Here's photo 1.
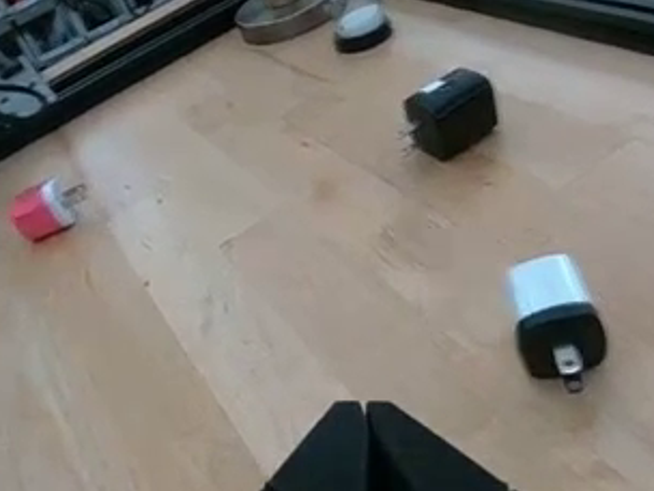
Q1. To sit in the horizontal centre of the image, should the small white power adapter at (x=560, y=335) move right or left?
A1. left

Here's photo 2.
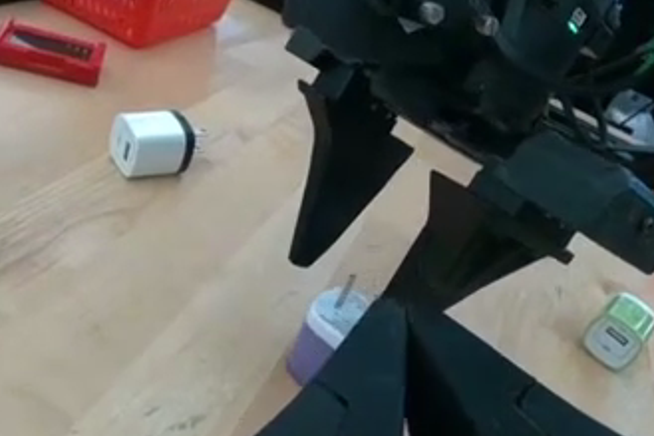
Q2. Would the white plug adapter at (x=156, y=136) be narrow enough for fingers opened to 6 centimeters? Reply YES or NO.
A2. YES

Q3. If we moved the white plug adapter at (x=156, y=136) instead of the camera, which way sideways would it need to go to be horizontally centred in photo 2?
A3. right

